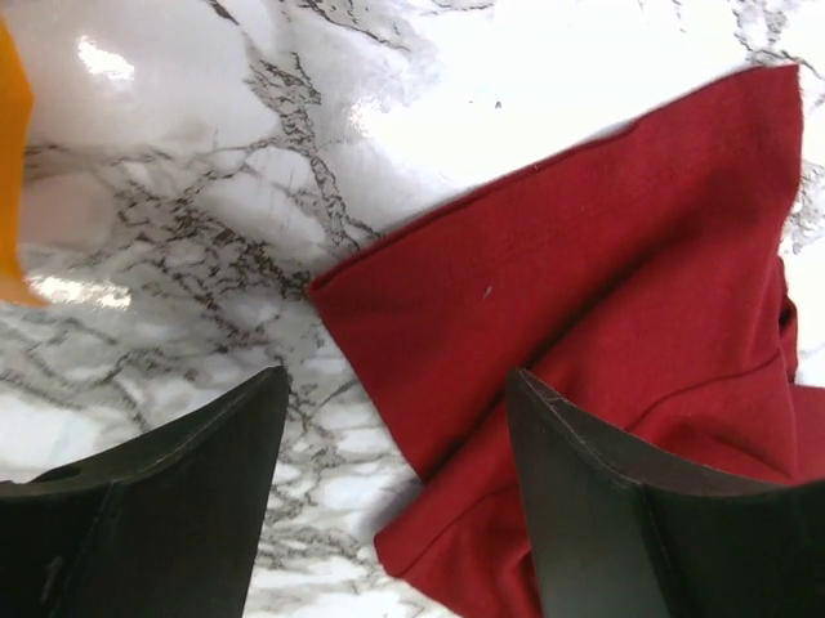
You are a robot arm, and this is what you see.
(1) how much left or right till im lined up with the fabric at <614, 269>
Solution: Right 78 millimetres.
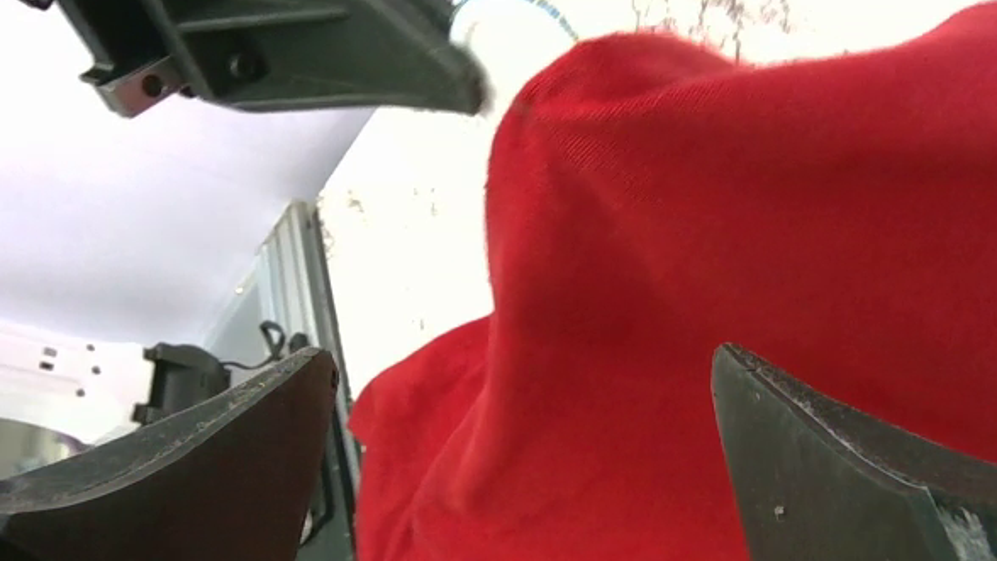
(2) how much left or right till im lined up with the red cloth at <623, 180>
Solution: Right 22 millimetres.
